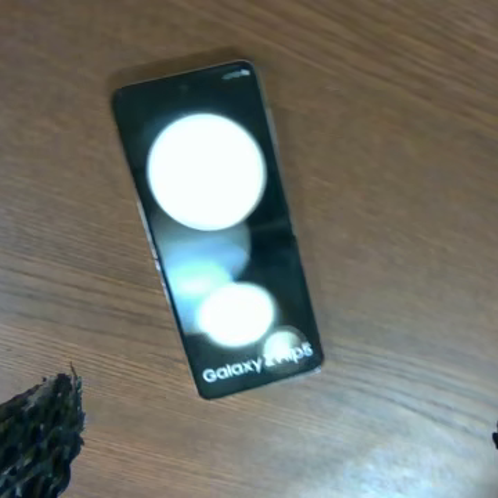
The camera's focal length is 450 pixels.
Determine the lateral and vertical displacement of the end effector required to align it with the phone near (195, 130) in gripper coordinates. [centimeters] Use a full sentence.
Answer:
The alignment correction needed for the phone near (195, 130) in the gripper frame is 4.9 cm to the left and 2.9 cm up.
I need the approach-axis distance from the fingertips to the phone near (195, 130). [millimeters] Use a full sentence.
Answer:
In the gripper's forward direction, the gap from the tips to the phone near (195, 130) measures 148 mm.
